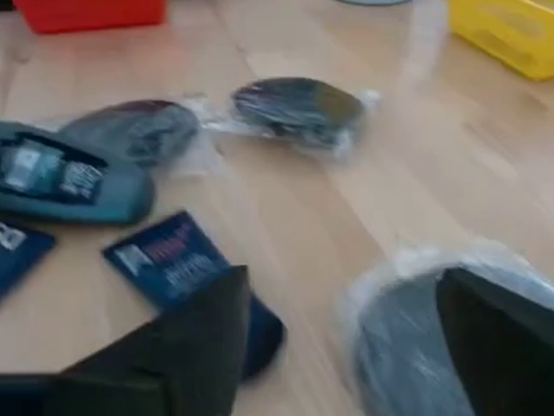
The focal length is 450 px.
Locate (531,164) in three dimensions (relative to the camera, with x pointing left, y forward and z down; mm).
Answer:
(-158, 270, -27)

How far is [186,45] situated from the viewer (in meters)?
0.419

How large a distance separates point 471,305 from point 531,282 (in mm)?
137

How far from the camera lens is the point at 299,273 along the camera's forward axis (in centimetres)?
20.9

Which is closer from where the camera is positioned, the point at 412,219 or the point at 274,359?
the point at 274,359

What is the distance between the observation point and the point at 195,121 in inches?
12.26

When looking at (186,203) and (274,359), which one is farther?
(186,203)

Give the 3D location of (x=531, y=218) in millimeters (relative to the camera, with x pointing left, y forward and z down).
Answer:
(-136, 233, 6)

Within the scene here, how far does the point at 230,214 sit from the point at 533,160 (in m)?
0.191

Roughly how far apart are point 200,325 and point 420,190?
0.204 metres

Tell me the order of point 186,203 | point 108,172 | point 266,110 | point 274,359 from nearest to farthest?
point 274,359, point 108,172, point 186,203, point 266,110

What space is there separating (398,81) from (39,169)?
26.6 centimetres

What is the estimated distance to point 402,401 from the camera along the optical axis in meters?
0.154

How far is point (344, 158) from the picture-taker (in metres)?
0.279

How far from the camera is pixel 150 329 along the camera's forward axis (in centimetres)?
7.3

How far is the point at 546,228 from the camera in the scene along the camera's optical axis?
228 millimetres

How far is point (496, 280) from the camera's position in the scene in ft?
0.659

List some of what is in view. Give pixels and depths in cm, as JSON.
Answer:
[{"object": "wrapped grey disc", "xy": [410, 352], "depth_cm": 16.8}]
